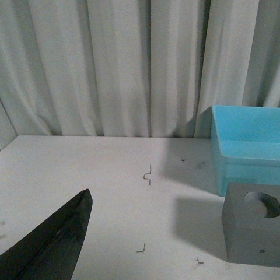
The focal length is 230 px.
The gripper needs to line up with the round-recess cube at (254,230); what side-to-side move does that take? right: 11.4 centimetres
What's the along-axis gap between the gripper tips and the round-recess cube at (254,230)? 12.8 centimetres
